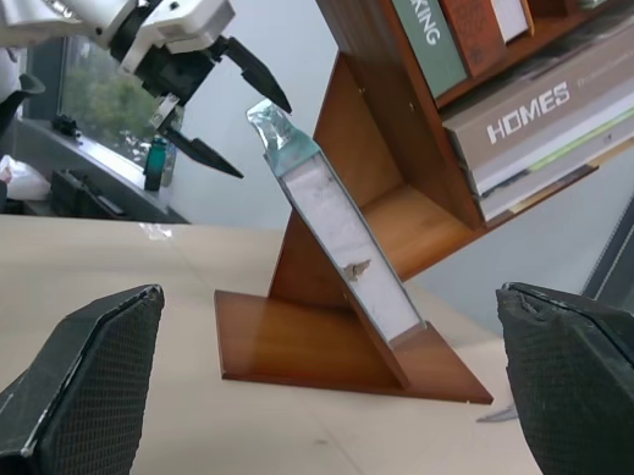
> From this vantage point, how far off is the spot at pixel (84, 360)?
66 mm.
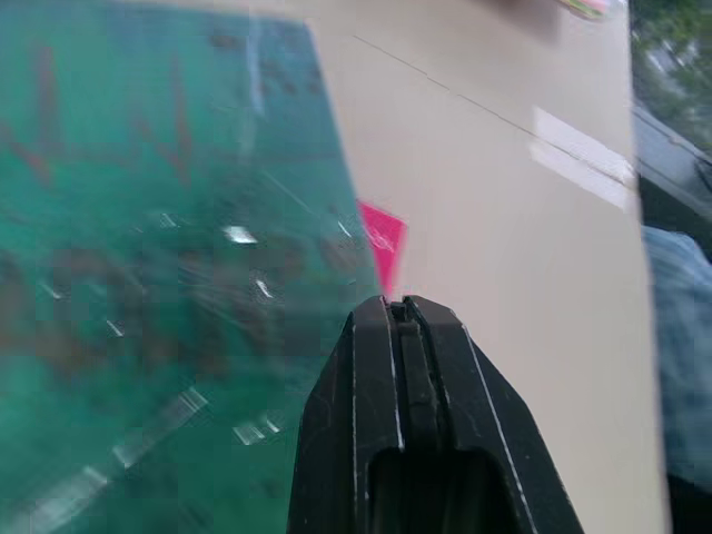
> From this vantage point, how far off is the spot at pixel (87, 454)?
94 mm.
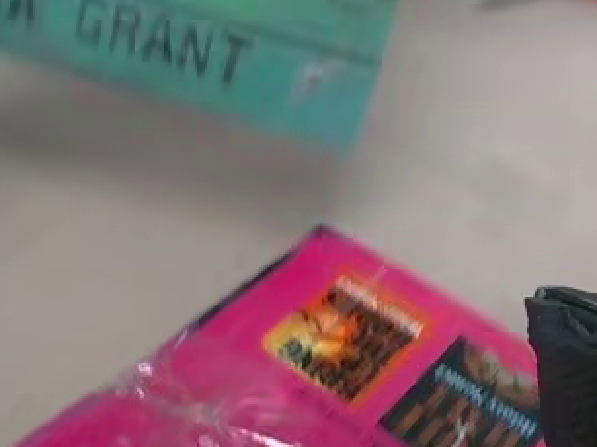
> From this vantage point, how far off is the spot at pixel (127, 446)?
164 mm.
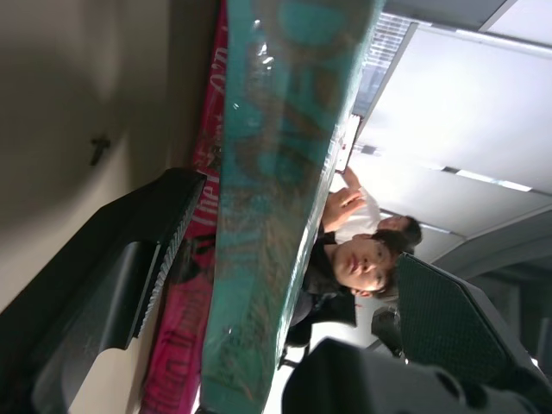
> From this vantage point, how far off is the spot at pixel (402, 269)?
108 mm.
